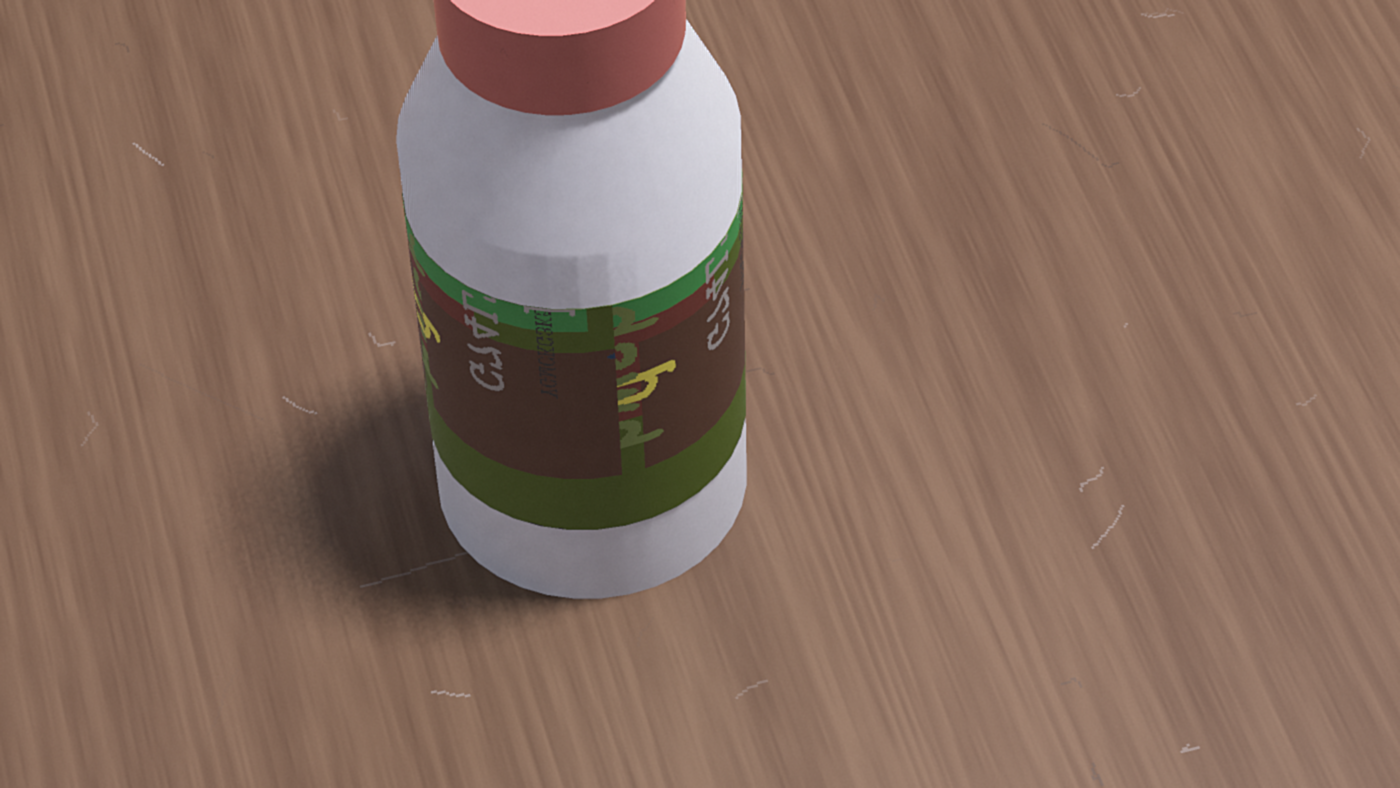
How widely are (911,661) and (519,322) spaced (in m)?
0.075

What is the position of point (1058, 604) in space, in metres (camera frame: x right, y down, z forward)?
(0.048, 0.028, 0.483)

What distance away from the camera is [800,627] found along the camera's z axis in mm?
481

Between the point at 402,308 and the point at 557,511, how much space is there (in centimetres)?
6.1

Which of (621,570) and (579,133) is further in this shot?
(621,570)

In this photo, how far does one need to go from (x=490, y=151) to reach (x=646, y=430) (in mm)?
49

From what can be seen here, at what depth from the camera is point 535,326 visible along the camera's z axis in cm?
44.3

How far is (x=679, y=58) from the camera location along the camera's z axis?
432mm

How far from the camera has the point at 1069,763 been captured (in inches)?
18.35

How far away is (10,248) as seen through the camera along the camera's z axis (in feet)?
1.735

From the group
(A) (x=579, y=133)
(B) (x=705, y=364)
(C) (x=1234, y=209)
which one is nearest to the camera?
(A) (x=579, y=133)

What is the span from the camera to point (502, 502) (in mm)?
474

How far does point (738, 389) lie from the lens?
47.5 centimetres

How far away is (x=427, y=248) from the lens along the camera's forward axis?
0.445 m

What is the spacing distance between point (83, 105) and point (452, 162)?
132mm

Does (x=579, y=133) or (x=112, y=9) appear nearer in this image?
(x=579, y=133)

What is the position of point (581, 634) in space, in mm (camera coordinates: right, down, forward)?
(-16, 32, 481)
